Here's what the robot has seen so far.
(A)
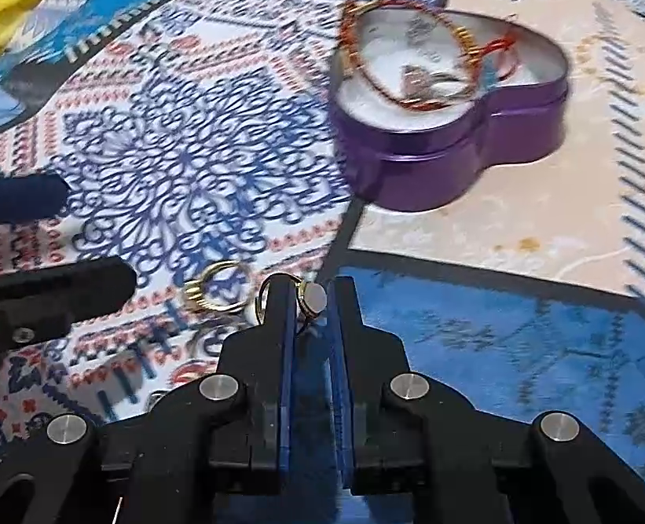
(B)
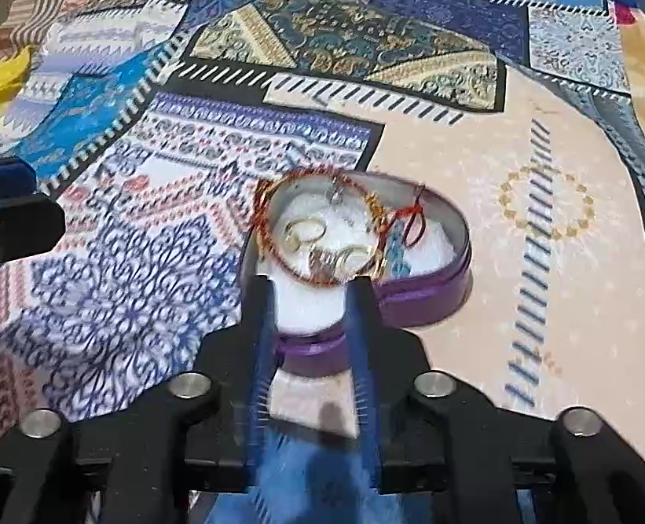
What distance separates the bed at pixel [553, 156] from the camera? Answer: 263mm
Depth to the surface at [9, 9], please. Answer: 888mm
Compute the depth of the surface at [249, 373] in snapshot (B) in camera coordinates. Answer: 91mm
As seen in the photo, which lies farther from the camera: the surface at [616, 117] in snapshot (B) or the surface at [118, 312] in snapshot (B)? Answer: the surface at [616, 117] in snapshot (B)
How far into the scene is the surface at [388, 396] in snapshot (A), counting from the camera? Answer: 83mm
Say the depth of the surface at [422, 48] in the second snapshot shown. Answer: 333mm
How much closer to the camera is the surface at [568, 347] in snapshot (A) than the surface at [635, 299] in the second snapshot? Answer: 68mm
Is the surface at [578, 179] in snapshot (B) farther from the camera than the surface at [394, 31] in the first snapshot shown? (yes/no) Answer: yes
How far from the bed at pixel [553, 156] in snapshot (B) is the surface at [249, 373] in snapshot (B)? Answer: 243mm
